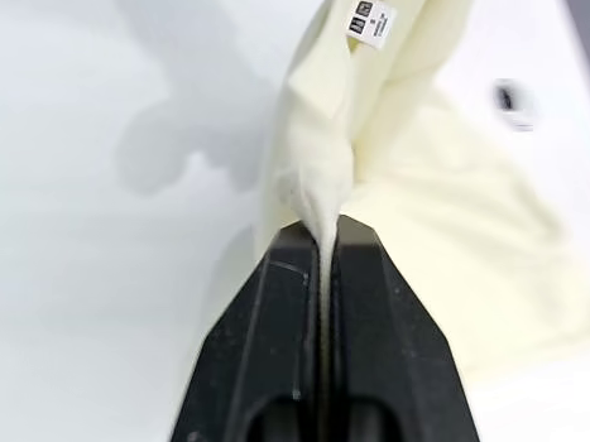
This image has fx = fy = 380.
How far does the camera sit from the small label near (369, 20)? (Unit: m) approx. 0.127 m
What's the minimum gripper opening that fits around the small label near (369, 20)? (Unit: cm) approx. 1.4 cm
